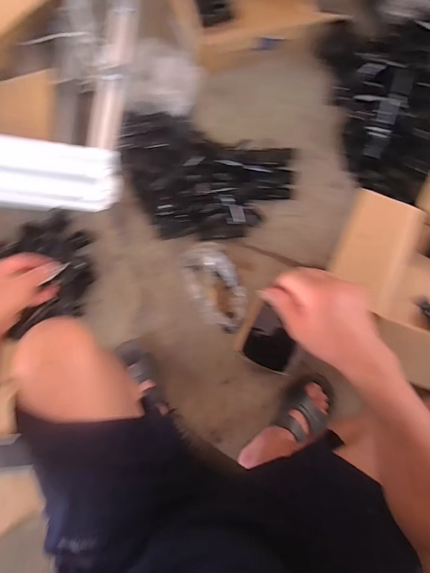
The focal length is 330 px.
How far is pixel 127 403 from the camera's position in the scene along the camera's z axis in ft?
1.569

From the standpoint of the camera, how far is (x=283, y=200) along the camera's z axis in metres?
0.848

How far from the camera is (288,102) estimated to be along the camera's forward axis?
3.137 feet

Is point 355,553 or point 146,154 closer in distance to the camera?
point 355,553

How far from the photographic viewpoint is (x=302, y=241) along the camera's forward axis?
825 mm

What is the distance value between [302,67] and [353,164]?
0.316 meters

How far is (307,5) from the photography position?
81.1cm

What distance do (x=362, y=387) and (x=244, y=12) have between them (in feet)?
3.069

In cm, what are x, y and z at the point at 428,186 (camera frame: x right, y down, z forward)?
(48.4, -22.6, 74.6)

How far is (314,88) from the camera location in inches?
36.03

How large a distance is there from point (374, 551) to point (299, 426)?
0.287 m

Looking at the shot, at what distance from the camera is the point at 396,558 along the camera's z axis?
459mm

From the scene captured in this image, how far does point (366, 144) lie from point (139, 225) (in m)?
0.611

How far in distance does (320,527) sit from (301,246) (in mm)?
572

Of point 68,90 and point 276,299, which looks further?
point 68,90

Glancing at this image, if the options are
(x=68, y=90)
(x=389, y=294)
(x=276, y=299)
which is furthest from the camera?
(x=68, y=90)

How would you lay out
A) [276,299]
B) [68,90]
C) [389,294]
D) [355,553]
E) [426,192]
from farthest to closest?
[68,90] > [426,192] > [389,294] > [355,553] > [276,299]

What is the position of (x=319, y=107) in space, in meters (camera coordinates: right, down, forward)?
(0.291, -0.498, 0.917)

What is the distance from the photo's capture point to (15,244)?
2.593ft

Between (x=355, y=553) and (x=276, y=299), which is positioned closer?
(x=276, y=299)

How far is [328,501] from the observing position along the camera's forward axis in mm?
525

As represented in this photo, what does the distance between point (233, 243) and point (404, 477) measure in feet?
1.904

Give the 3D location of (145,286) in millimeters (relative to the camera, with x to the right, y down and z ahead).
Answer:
(-175, -1, 828)
